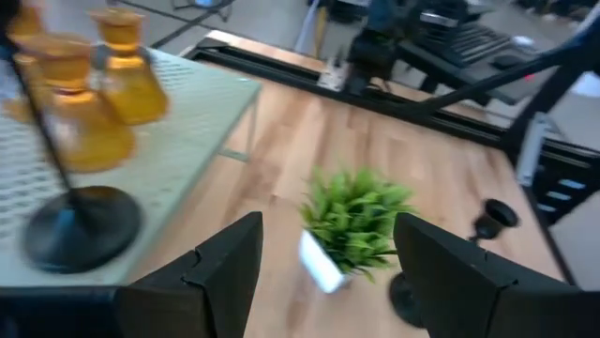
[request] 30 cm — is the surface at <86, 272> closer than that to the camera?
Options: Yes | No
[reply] Yes
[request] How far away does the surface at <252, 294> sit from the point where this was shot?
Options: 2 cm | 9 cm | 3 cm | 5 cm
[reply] 9 cm
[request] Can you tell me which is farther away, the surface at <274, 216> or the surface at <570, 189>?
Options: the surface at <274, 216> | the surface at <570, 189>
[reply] the surface at <570, 189>
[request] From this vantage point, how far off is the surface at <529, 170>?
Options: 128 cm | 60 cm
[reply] 60 cm
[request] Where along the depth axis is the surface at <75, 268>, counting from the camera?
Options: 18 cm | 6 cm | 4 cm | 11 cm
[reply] 18 cm
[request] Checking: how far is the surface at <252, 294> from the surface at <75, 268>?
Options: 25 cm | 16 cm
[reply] 16 cm
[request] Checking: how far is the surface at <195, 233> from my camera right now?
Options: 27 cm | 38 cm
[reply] 38 cm
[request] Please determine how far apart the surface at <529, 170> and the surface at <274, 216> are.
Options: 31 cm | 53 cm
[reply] 53 cm
